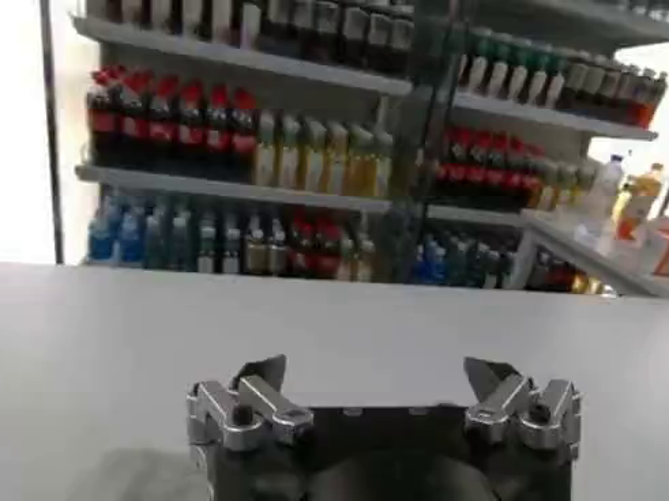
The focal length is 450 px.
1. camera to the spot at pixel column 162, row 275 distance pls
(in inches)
23.0 inches
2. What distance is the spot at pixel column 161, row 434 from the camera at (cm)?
34.6 centimeters
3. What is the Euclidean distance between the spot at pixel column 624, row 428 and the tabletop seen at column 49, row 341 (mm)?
572 millimeters
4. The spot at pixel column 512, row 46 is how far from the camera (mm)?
1386 millimeters
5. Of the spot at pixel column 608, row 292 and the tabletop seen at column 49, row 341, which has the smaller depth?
The tabletop seen at column 49, row 341
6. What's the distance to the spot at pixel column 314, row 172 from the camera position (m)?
1.351 meters
